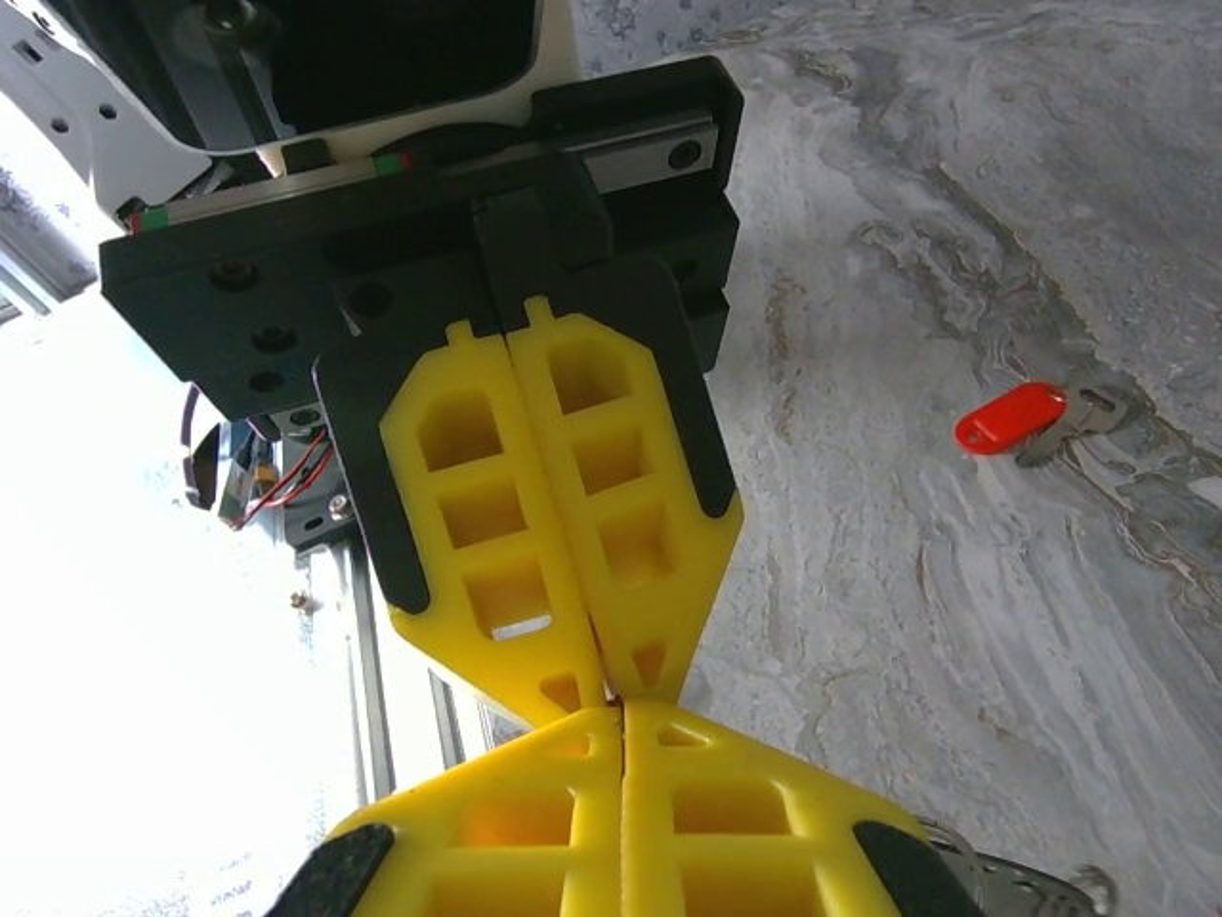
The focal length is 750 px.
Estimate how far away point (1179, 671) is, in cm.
24.3
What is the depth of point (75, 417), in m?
0.522
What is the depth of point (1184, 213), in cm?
36.2
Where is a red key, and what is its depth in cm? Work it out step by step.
Pixel: (995, 428)
Edge pixels: (961, 446), (1063, 390)
Size in pixels = sqrt((1063 - 961)**2 + (446 - 390)**2) = 116 px
Actual size ~ 4.9 cm
Distance from the camera = focal length * actual size / size in pixels = 750 * 4.9 / 116 = 31.7 cm
